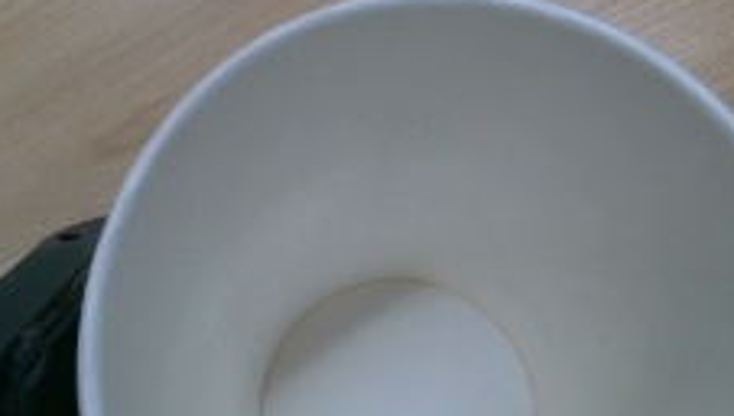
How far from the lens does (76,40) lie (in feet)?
0.539

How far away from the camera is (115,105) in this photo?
0.159 metres

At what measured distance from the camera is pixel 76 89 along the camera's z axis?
0.523 feet

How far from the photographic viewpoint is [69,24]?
166mm

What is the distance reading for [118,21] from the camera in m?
0.167

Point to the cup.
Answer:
(453, 407)

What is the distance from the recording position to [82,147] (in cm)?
15.4

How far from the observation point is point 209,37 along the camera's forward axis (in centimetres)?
16.7

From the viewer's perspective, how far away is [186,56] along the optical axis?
0.165 meters

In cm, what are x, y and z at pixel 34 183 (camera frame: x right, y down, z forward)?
(-7.2, -0.5, 15.0)

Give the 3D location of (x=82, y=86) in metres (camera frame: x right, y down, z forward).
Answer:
(-0.065, -0.028, 0.160)
